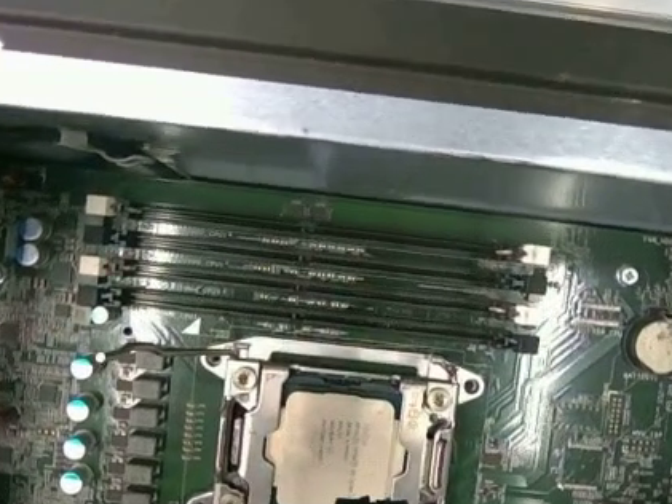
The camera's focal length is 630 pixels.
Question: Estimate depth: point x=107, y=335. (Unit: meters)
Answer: 0.229

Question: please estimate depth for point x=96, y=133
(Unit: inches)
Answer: 7.4

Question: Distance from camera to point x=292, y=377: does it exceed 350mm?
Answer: no

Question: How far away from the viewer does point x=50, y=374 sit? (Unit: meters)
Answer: 0.228

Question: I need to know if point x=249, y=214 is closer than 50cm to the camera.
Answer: yes

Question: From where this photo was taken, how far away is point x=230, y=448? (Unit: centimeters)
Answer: 22.5

